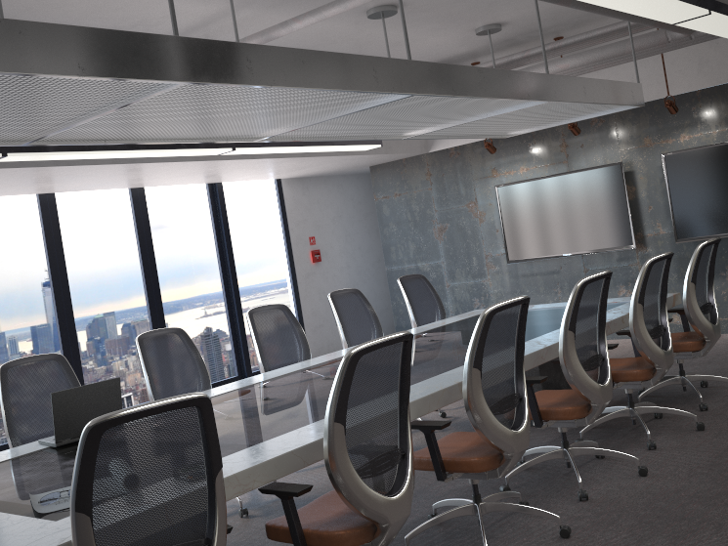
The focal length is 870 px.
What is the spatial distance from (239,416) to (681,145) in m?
6.43

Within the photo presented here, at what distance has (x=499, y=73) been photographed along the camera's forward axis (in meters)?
5.49

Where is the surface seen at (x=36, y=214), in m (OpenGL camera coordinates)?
(-3.42, 0.61, -9.02)

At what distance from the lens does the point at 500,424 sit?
4.01 metres

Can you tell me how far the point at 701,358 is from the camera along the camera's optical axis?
7925 mm

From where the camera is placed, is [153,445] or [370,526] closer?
[153,445]

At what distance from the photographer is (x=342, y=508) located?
3627mm

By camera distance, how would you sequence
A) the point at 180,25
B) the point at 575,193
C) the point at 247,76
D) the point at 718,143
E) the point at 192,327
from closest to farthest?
1. the point at 247,76
2. the point at 180,25
3. the point at 718,143
4. the point at 575,193
5. the point at 192,327

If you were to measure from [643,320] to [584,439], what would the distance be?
95 cm

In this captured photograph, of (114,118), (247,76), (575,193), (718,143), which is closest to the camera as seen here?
(247,76)

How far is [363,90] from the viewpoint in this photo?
4.42 metres

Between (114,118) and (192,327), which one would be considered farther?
(192,327)

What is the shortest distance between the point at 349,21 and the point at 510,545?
14.8 feet

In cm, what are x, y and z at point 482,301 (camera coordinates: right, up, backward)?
(148, -35, -1089)

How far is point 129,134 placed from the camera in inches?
186

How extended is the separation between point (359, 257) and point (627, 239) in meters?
4.41

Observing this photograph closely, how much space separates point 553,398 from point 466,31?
428 centimetres

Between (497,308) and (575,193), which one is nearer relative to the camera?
(497,308)

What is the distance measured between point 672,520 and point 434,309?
4.02m

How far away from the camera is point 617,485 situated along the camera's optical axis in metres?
4.77

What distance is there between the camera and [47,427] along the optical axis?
5085 mm

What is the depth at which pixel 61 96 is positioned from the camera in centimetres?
353

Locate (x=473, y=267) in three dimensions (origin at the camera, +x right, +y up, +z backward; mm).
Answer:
(1375, 76, -10905)
